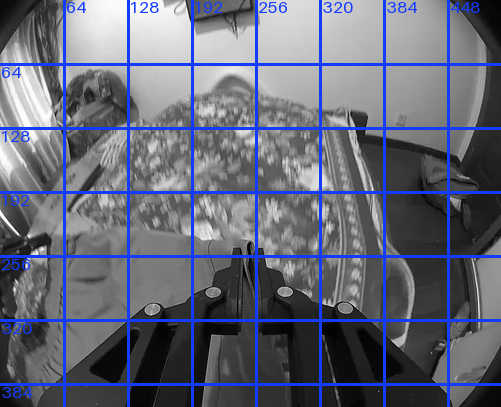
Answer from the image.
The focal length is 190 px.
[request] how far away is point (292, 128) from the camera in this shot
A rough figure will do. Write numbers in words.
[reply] thirty-seven centimetres
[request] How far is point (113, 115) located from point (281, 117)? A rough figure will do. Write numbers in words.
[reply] one hundred fifty-four centimetres
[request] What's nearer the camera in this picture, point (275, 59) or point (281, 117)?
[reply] point (281, 117)
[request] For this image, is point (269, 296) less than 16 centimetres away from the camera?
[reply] yes
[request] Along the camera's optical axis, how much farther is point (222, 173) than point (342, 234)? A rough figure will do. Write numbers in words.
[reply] seven centimetres
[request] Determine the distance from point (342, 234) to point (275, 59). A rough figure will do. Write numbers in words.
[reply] one hundred twenty-eight centimetres
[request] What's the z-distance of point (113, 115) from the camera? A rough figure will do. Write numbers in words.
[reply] one hundred twenty centimetres
